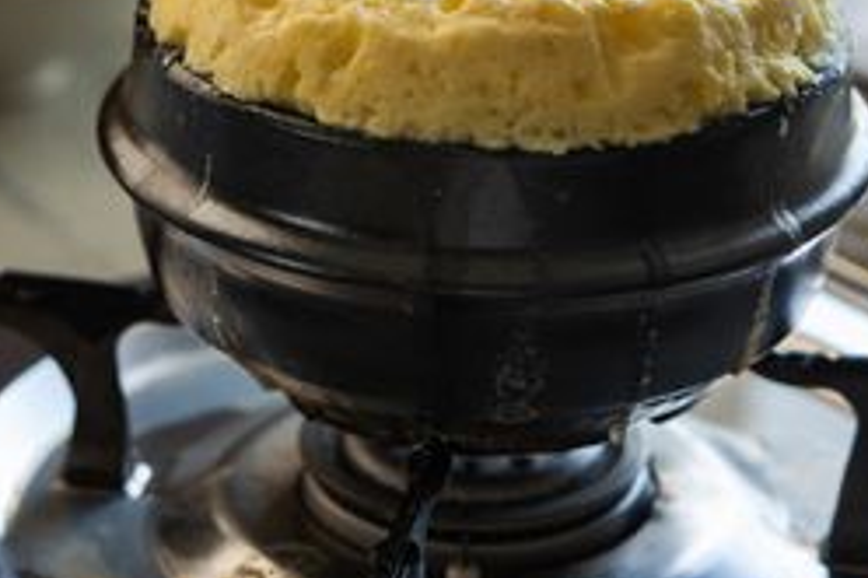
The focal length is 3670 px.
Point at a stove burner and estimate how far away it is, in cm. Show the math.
Pixel: (477, 499)
Edges: (302, 492), (649, 509)
Apparent size = sqrt((649 - 302)**2 + (509 - 492)**2) = 347 px
True size ~ 6.8 cm
Distance from the camera = focal length * true size / apparent size = 3670 * 6.8 / 347 = 71.9 cm
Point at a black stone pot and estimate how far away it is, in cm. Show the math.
Pixel: (481, 253)
Edges: (145, 239), (817, 274)
Apparent size = sqrt((817 - 145)**2 + (274 - 239)**2) = 673 px
True size ~ 12.2 cm
Distance from the camera = focal length * true size / apparent size = 3670 * 12.2 / 673 = 66.5 cm
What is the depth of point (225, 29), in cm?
67.1
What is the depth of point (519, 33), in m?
0.653
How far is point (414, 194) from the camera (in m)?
0.654
